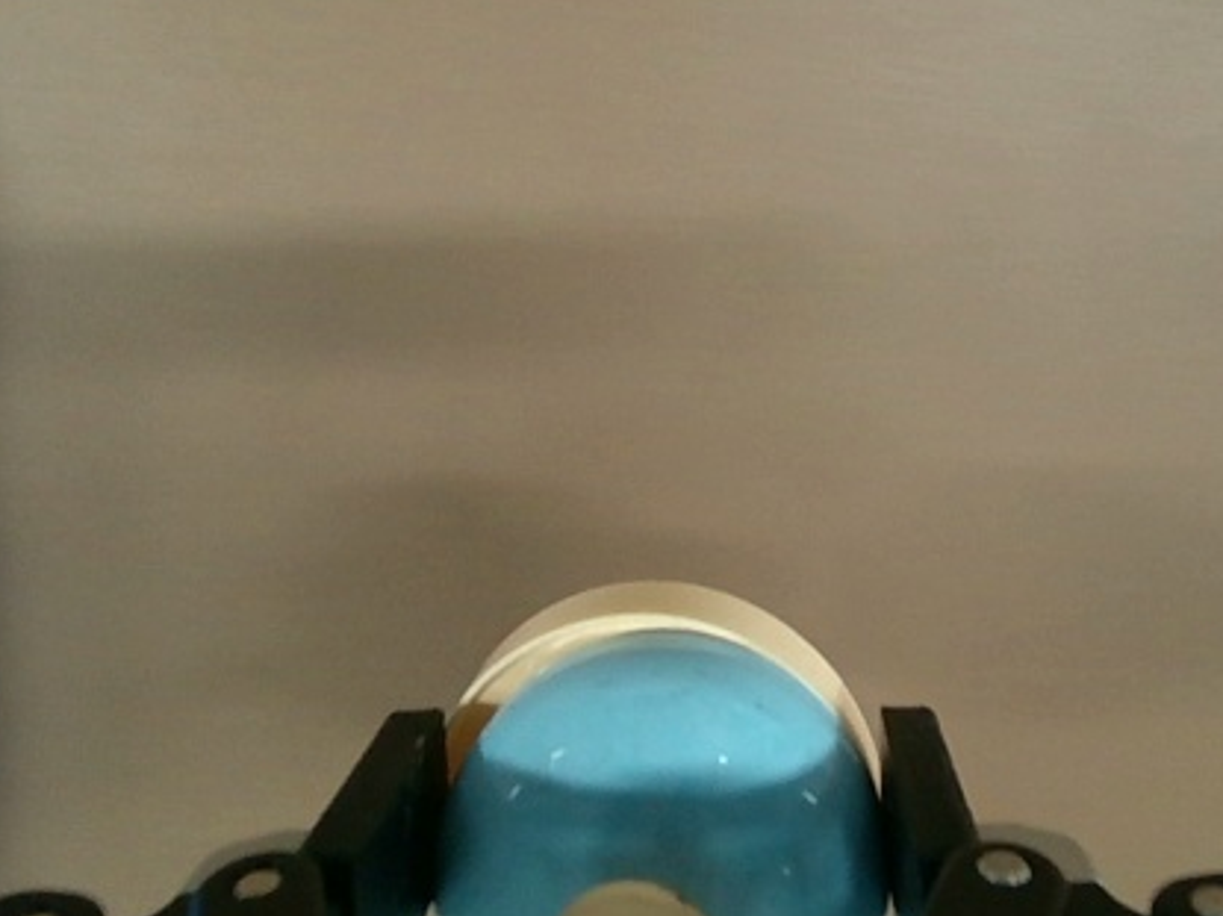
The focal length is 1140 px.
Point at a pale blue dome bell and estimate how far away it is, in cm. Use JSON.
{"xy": [664, 846], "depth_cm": 12.6}
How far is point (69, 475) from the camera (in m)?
0.274
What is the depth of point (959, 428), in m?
0.270
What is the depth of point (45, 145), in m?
0.262
